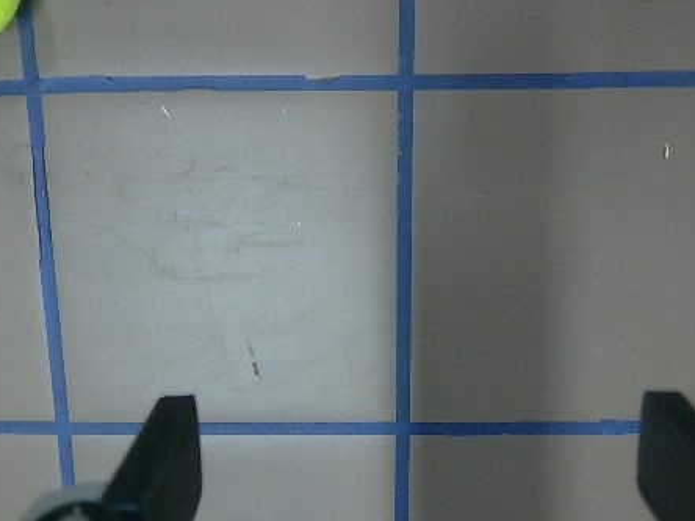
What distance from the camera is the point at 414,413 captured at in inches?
20.15

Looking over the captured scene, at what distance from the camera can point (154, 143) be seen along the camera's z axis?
1.555ft

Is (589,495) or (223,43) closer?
(223,43)

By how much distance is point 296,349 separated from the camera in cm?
50.4

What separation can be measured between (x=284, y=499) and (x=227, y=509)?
0.136 ft

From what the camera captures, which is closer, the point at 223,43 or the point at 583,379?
the point at 223,43

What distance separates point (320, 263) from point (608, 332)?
0.20 m

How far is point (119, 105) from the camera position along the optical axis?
18.47 inches

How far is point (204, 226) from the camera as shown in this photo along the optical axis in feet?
1.59

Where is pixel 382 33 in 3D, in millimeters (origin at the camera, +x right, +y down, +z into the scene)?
(22, -142, 452)

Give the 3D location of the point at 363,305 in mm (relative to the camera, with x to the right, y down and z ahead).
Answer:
(11, 30, 495)

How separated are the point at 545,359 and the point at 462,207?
12.0cm

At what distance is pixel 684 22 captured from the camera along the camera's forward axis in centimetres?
44.4

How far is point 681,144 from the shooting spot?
0.46 m

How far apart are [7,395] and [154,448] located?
451mm

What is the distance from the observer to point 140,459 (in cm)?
12.0

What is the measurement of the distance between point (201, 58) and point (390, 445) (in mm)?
290

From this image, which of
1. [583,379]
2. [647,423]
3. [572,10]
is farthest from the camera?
[583,379]

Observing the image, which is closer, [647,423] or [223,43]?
[647,423]

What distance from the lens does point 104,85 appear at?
1.531 ft

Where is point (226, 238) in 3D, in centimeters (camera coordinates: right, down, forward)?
(-8.0, -1.5, 48.7)

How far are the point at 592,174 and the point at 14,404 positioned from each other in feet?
1.39

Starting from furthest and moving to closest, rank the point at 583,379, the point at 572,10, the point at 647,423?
1. the point at 583,379
2. the point at 572,10
3. the point at 647,423
